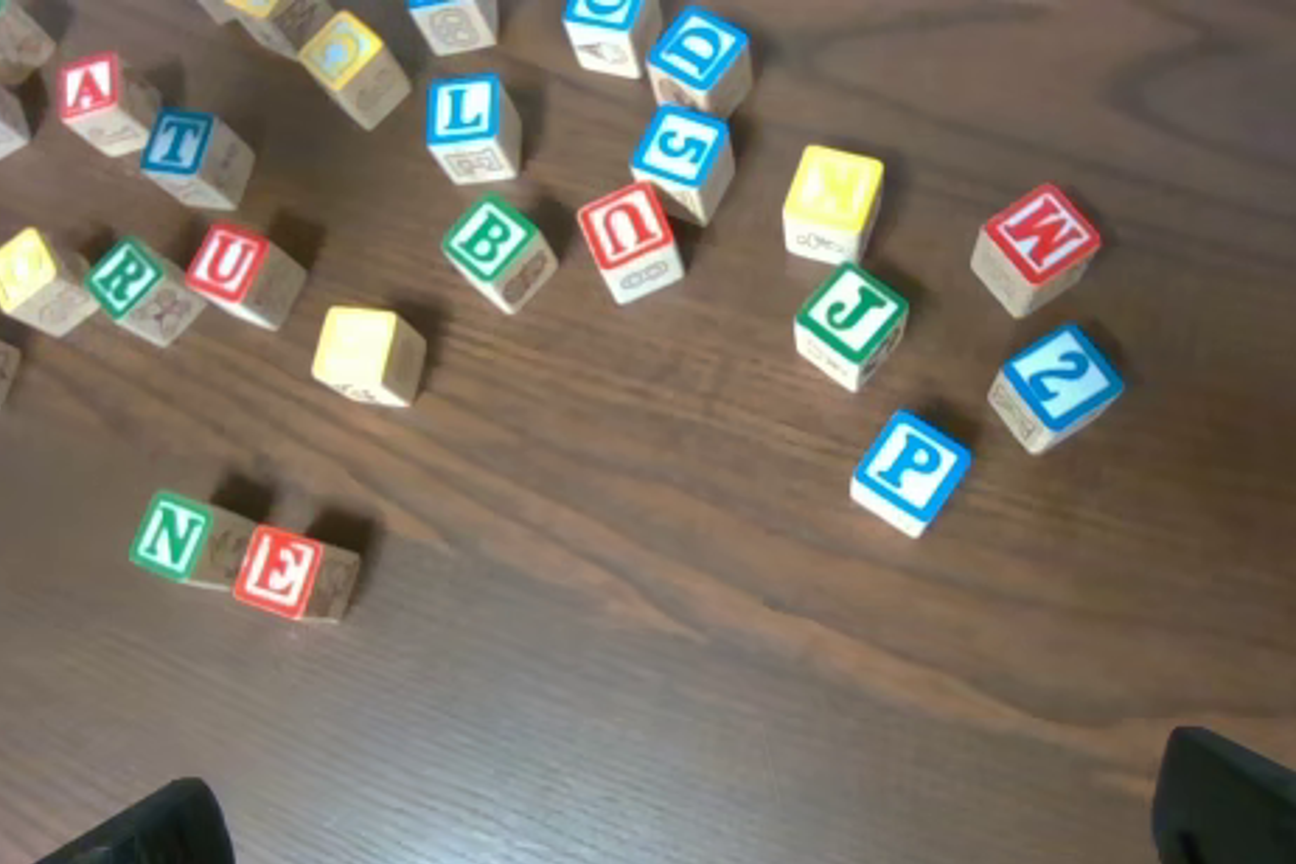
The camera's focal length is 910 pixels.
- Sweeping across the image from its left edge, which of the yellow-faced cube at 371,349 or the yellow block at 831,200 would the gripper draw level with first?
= the yellow-faced cube
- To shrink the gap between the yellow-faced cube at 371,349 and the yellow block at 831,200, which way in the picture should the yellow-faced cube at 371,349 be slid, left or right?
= right
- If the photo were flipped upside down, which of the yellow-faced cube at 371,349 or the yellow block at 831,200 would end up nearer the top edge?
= the yellow-faced cube
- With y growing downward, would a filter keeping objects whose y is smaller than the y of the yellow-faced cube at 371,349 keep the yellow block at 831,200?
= yes
